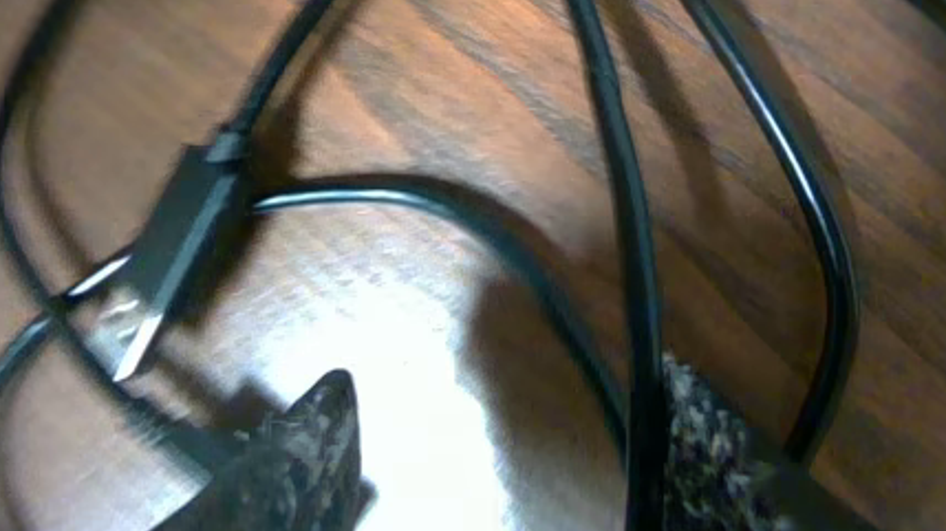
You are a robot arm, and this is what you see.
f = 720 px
the plug located at (168, 278) depth (from camera)	0.122 m
the plug located at (168, 278) longest visible dimension	0.051 m
the plug located at (168, 278) width across	0.016 m
